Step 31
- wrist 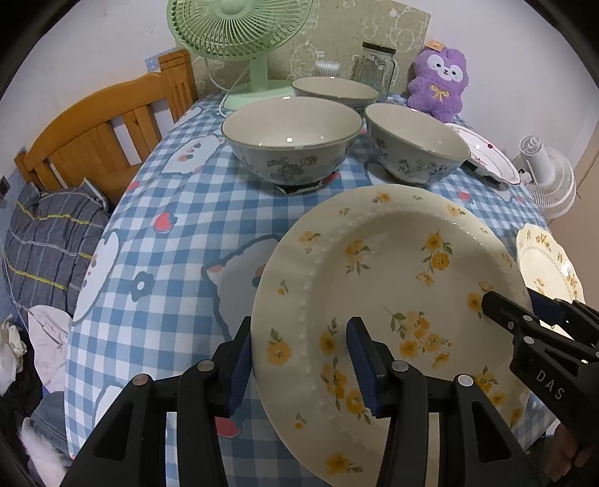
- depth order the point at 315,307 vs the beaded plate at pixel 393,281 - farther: beaded plate at pixel 393,281
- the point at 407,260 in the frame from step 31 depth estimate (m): 0.153
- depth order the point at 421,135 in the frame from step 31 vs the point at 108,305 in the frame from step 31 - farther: point at 421,135 in the frame from step 31
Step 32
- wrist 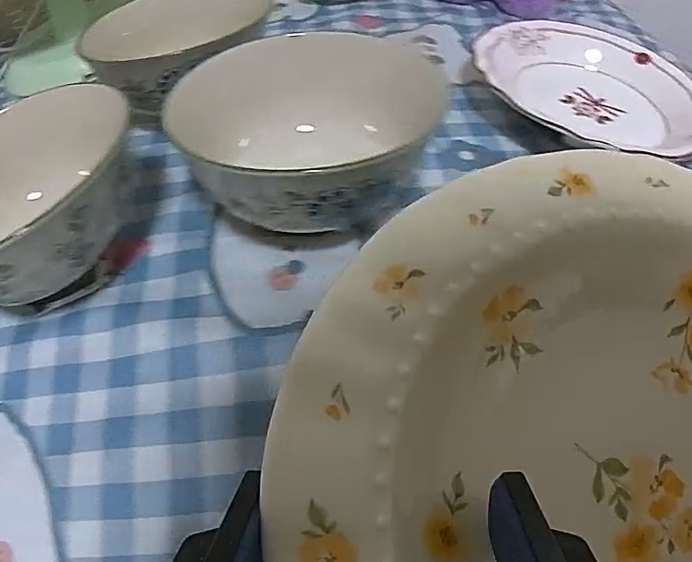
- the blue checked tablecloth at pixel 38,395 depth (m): 0.219
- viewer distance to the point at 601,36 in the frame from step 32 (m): 0.374
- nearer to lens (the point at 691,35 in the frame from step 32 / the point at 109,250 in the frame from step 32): point at 109,250 in the frame from step 32
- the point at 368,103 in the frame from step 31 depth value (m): 0.234
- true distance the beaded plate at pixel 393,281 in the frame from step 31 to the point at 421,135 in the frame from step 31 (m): 0.217
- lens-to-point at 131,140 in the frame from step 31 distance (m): 0.478
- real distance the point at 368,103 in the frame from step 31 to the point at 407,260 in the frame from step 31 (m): 0.216
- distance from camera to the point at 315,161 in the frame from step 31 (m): 0.162
